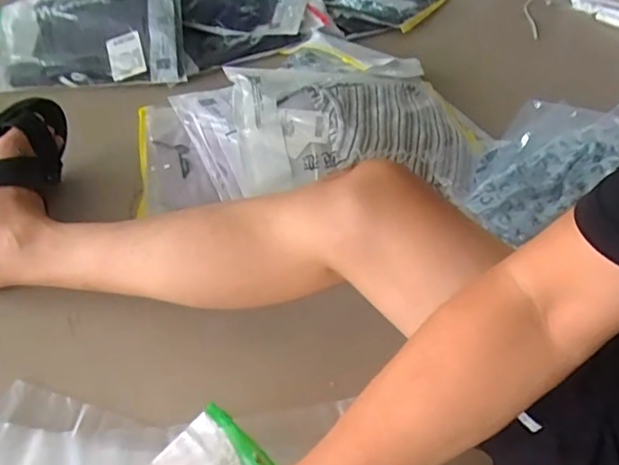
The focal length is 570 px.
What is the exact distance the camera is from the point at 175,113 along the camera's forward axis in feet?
3.080

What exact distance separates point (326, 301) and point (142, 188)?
36.6 centimetres

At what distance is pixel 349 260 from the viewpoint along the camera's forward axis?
54.2 cm

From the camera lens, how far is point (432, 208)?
1.697 ft

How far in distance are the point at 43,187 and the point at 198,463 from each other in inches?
18.44

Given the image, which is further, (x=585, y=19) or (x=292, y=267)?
(x=585, y=19)

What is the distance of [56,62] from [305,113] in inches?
19.81

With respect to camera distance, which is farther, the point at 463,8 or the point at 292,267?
the point at 463,8

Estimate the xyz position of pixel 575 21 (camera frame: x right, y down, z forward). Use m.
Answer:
(0.636, -0.503, 1.354)

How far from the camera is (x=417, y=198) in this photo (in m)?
0.524

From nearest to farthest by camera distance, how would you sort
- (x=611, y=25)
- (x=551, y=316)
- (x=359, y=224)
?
(x=551, y=316)
(x=359, y=224)
(x=611, y=25)

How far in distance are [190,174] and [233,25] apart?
448 millimetres

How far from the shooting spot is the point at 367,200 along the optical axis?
0.528m

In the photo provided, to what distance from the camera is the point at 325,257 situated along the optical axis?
1.821 ft

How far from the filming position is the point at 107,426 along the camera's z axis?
586mm

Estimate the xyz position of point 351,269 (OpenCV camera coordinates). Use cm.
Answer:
(4.0, 3.6, 54.3)

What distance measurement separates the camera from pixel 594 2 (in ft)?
4.473

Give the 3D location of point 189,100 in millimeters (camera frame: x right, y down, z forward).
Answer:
(-196, -216, 926)

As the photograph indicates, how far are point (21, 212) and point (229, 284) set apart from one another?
304 mm

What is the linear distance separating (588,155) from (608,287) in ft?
1.797

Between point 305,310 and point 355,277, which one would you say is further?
point 305,310

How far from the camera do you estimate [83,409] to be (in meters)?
0.594

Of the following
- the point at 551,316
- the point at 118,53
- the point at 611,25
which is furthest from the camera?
the point at 611,25
